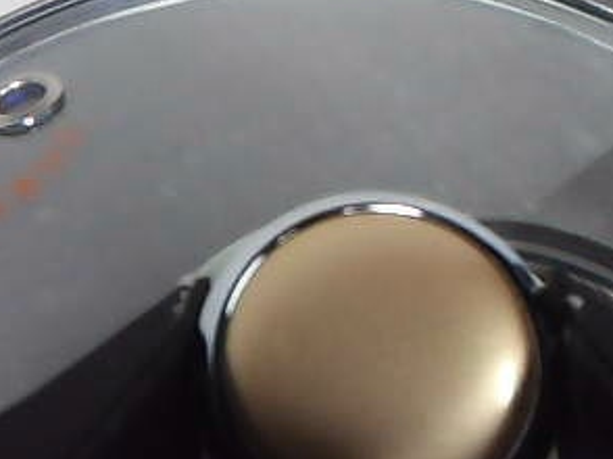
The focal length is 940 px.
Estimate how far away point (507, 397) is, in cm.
10.9
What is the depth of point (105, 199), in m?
0.180
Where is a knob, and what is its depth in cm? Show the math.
Pixel: (378, 376)
Edges: (207, 376), (553, 376)
Size in pixels = 553 - 207 = 346 px
True size ≈ 4.2 cm
Distance = focal length · true size / size in pixels = 940 · 4.2 / 346 = 11.4 cm
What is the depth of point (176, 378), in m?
0.106
